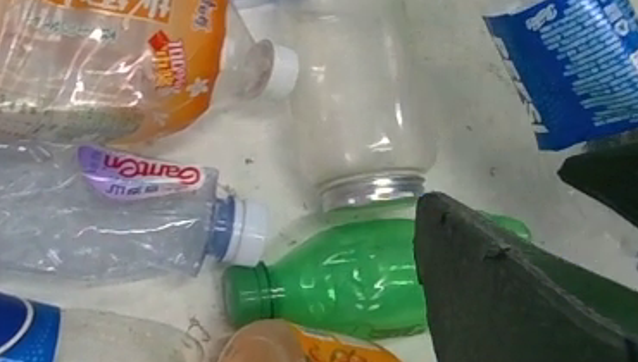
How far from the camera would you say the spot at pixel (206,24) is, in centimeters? 33.1cm
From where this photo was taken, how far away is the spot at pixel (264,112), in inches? 16.6in
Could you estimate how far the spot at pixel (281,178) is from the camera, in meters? 0.417m
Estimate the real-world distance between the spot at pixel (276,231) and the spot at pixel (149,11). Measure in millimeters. 145mm
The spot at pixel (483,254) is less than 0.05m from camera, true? no
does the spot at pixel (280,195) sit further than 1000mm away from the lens no
